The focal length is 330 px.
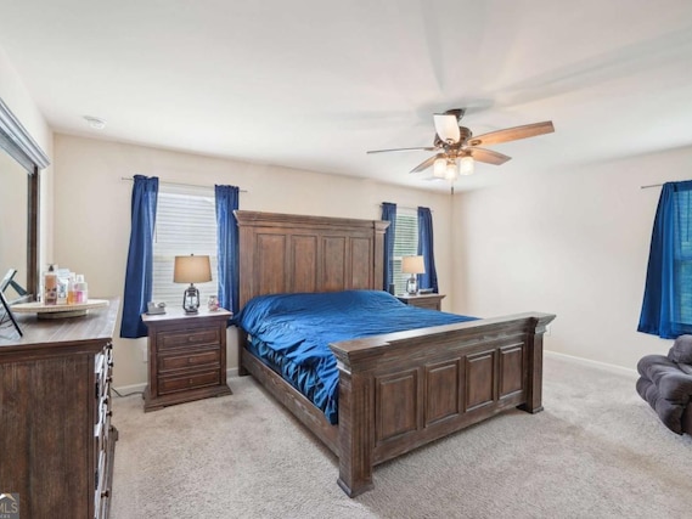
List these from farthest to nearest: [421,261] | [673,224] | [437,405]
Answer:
[421,261]
[673,224]
[437,405]

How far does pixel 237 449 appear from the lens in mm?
2351

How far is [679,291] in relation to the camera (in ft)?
12.3

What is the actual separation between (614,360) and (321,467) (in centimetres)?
395

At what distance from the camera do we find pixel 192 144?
3.34m

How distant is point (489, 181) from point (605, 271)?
1.92 meters

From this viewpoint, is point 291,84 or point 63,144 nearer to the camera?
point 291,84

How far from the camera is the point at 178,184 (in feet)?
11.7

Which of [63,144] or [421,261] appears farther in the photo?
[421,261]

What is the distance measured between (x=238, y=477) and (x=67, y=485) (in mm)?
1155

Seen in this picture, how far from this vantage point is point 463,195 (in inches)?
236

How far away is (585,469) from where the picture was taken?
2227 mm

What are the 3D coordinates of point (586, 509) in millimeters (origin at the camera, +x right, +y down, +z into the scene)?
(1312, 1372, 1879)

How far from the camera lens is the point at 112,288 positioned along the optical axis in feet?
10.7

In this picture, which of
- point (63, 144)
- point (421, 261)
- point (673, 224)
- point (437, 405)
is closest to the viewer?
point (437, 405)

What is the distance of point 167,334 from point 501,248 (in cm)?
486

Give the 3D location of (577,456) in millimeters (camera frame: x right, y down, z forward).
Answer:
(1593, 1366, 2374)

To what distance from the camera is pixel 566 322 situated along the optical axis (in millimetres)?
4592

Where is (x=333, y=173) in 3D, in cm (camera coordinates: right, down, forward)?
(-18, -121, 465)

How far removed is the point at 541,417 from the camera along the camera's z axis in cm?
293

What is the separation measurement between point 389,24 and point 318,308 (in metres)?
2.72

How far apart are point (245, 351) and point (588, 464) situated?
315 centimetres

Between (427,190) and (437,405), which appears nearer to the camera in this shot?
(437,405)
